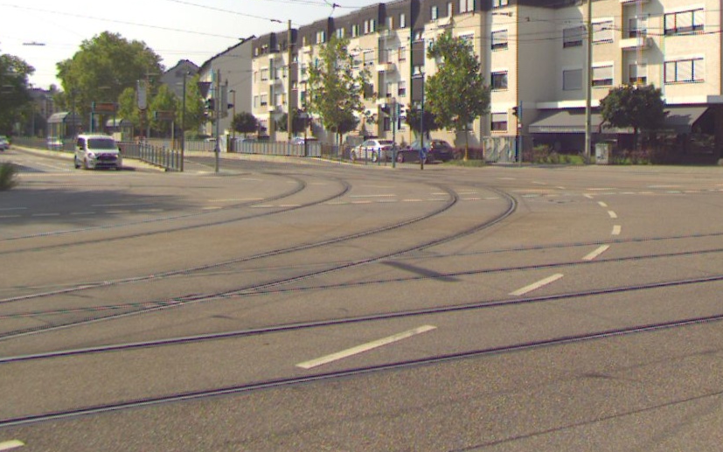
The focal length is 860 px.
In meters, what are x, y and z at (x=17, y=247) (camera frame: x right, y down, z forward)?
(-4.52, 0.25, 11.69)

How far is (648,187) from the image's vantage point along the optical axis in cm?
2375

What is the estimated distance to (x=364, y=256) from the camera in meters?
10.9

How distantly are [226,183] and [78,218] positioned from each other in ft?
35.1

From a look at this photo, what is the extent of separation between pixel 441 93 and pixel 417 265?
128ft

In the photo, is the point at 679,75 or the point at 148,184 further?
the point at 679,75

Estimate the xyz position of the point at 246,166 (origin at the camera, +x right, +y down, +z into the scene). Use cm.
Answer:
(-493, -249, 3711)

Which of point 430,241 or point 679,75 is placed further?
point 679,75

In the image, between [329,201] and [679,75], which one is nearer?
[329,201]

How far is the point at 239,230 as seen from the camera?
13860 mm

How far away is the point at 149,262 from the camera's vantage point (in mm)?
10486

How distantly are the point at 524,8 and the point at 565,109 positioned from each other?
7.79 meters

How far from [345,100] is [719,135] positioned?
27.2 meters

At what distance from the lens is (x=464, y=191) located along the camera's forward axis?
22382mm

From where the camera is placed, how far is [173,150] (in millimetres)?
40744

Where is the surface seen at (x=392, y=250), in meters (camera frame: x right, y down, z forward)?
(0.41, 0.29, 11.45)

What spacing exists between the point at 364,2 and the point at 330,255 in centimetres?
6608

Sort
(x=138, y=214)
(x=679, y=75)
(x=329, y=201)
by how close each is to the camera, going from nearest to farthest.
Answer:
(x=138, y=214)
(x=329, y=201)
(x=679, y=75)

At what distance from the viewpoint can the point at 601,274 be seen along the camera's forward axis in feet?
31.0

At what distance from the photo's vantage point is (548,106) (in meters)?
57.1

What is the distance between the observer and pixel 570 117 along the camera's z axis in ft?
174

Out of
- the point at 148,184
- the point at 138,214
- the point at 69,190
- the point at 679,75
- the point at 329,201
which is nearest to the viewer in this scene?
the point at 138,214

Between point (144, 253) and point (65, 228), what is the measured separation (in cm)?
335
